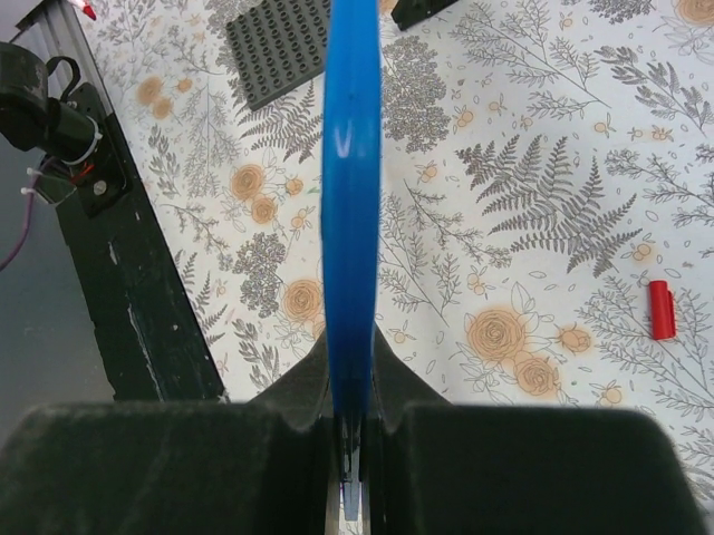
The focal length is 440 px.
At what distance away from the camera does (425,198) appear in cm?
38.6

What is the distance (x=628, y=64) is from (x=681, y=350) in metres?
0.231

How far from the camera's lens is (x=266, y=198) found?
1.455ft

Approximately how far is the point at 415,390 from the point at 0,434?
603 mm

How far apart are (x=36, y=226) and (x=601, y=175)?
64.3 cm

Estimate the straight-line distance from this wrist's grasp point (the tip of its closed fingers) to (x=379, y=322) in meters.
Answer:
0.227

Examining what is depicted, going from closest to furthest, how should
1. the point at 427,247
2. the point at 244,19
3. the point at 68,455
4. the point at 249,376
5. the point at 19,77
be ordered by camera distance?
the point at 68,455 → the point at 427,247 → the point at 249,376 → the point at 19,77 → the point at 244,19

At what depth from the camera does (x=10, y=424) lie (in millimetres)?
492

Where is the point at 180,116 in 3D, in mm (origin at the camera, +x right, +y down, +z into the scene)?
(-209, -184, 514)

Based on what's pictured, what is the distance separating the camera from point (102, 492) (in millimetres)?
30

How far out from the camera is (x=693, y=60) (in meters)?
0.338

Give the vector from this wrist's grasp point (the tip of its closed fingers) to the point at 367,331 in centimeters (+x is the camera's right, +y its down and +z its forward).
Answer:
(0.3, -0.9, -7.6)

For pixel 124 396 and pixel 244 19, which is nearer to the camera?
pixel 124 396

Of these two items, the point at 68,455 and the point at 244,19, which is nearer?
the point at 68,455

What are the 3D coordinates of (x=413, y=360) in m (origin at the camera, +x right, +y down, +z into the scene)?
(0.045, 0.072, 0.357)

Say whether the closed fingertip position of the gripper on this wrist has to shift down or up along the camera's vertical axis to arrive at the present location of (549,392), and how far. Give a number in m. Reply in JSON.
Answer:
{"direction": "down", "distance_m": 0.069}

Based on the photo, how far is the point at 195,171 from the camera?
1.590ft

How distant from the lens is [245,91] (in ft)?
1.558

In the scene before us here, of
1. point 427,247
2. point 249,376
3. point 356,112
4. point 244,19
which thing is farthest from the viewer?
point 244,19

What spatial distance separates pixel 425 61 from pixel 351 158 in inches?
16.15

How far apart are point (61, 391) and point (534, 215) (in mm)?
516

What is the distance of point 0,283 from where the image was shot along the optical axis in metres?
0.556

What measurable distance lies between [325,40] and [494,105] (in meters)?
0.196

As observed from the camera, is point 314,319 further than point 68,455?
Yes

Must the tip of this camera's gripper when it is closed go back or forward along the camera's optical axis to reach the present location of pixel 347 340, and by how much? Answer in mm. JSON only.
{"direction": "back", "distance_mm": 76}

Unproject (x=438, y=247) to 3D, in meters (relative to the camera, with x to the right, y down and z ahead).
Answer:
(0.069, -0.021, 0.372)

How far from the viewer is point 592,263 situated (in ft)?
1.079
